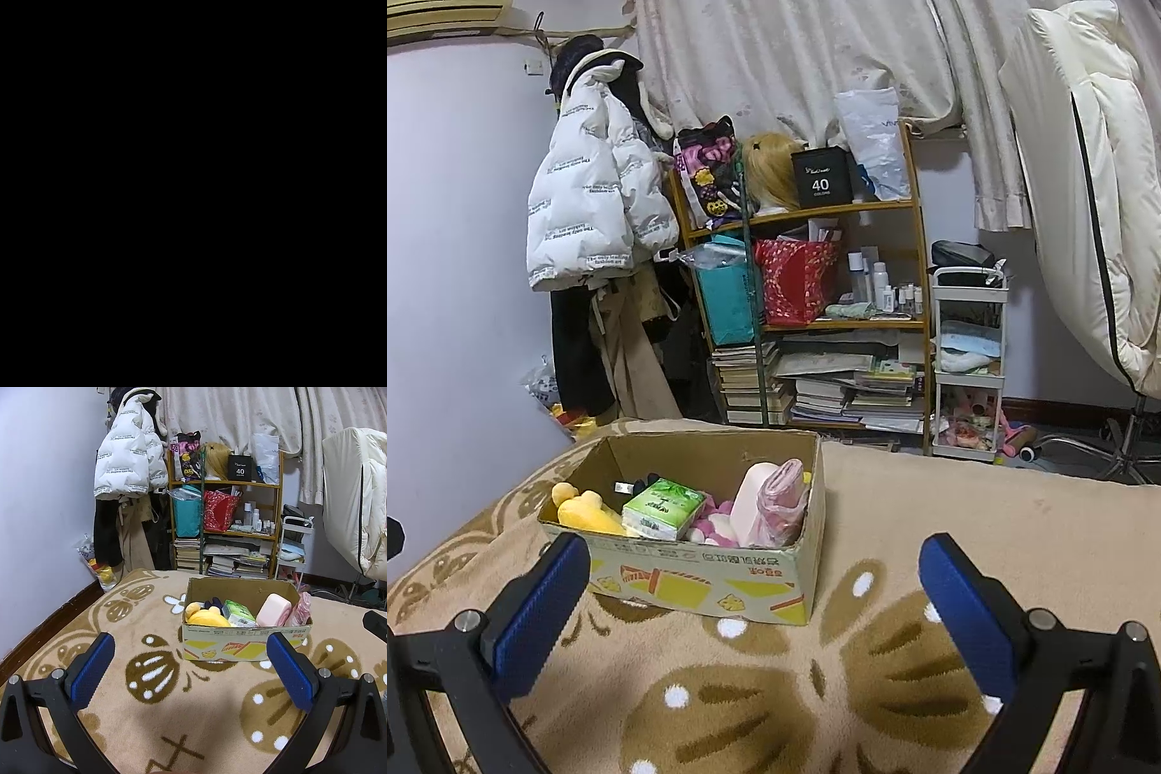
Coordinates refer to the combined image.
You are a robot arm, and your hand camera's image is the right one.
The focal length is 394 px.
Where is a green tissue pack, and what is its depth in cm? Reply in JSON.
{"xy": [663, 507], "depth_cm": 33.9}
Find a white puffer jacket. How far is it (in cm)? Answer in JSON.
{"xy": [591, 192], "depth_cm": 84.4}
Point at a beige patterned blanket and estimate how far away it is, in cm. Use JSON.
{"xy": [819, 699], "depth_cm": 24.5}
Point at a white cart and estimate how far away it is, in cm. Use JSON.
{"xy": [968, 358], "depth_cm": 90.8}
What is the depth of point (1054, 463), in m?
0.927
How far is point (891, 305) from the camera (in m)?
1.045
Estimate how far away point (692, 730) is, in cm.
23.7
